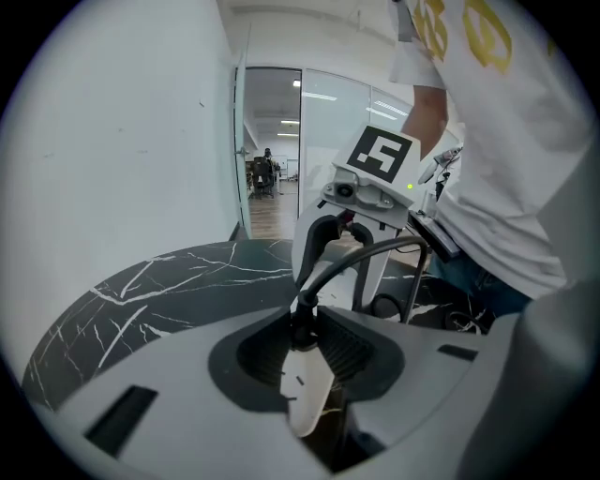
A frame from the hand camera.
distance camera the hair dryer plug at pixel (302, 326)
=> 0.095 meters
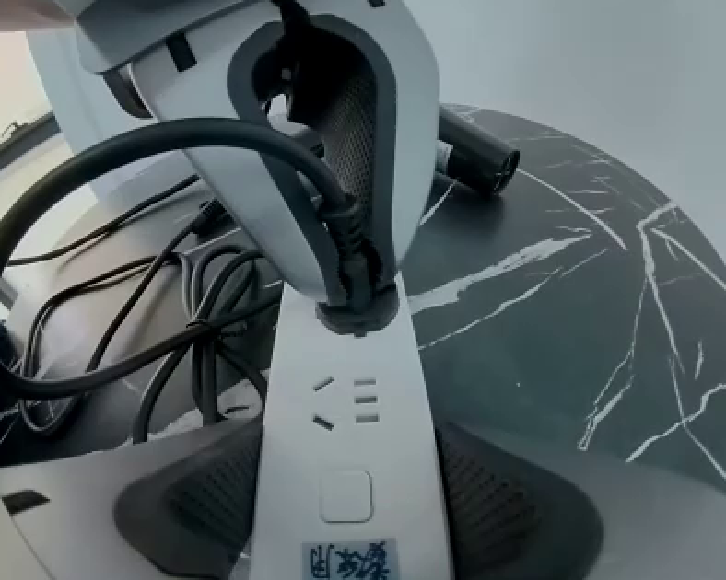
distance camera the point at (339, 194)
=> 0.078 meters
